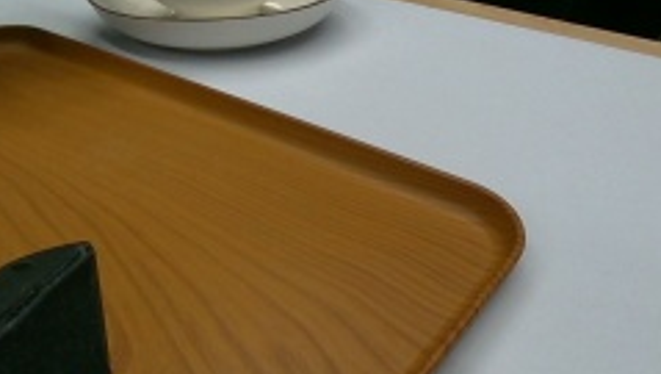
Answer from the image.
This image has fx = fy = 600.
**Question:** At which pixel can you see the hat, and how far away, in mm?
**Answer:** I'd need a view that shows the hat, and this one doesn't.

